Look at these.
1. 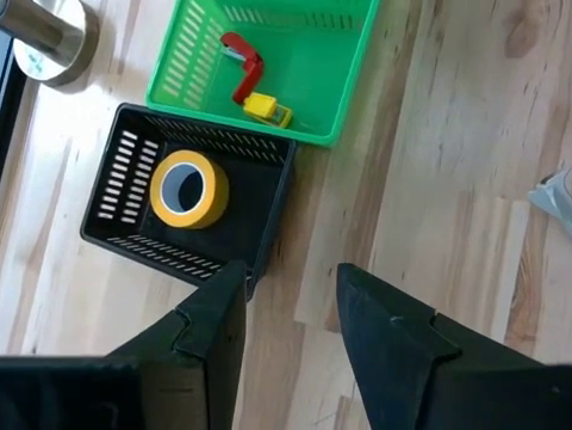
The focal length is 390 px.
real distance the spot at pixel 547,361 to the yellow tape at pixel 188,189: 27.5 centimetres
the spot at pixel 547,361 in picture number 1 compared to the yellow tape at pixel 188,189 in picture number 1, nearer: the spot at pixel 547,361 in picture number 1
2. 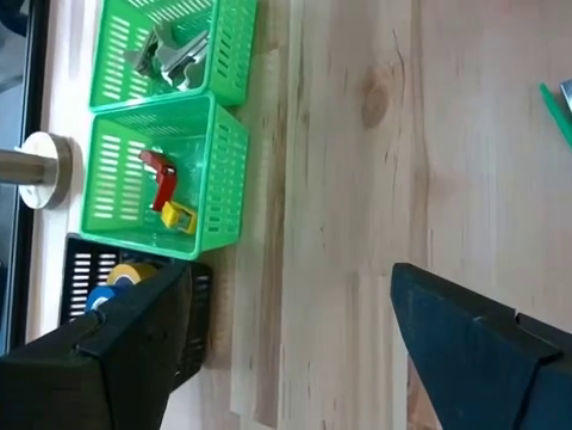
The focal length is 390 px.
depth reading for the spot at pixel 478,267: 21.3 centimetres
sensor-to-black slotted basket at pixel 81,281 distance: 35.5 centimetres
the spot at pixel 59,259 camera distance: 45.9 centimetres
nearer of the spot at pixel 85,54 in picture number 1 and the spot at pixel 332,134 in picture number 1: the spot at pixel 332,134 in picture number 1
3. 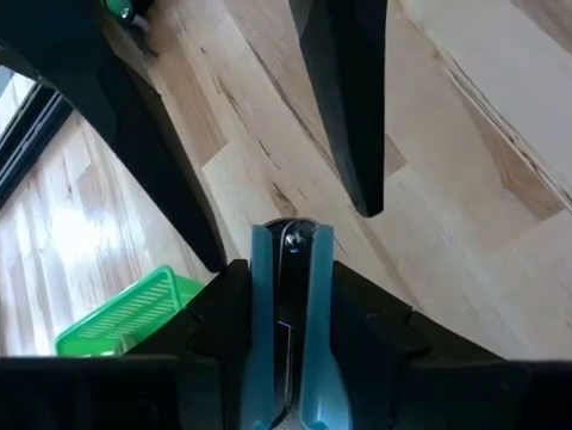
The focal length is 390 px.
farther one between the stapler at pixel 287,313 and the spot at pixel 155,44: the spot at pixel 155,44
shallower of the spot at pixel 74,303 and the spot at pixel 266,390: the spot at pixel 266,390
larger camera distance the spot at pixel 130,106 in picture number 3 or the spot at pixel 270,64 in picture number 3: the spot at pixel 270,64 in picture number 3
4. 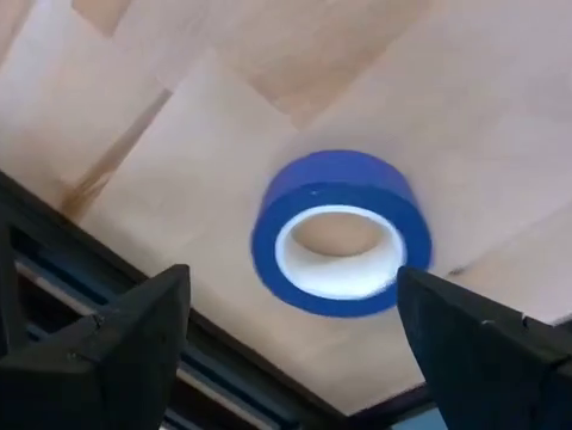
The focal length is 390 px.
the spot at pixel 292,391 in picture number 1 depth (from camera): 28.1 centimetres
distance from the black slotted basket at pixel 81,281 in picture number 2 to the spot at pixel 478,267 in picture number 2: 33.3 centimetres
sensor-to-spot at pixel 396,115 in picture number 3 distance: 24.0 centimetres
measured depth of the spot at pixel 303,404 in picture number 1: 27.7 centimetres
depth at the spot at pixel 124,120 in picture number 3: 7.8 centimetres
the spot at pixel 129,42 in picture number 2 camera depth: 35.5 centimetres
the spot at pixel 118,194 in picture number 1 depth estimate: 31.3 centimetres
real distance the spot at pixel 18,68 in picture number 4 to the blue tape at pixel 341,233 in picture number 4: 14.6 centimetres
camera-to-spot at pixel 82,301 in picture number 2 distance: 35.6 centimetres
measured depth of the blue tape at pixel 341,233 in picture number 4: 17.0 centimetres
